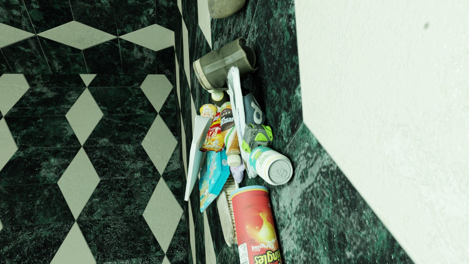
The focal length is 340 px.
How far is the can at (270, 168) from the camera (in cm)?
61.0
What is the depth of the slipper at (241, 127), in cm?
72.3
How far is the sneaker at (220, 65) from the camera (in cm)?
80.0
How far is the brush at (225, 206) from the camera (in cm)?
96.0
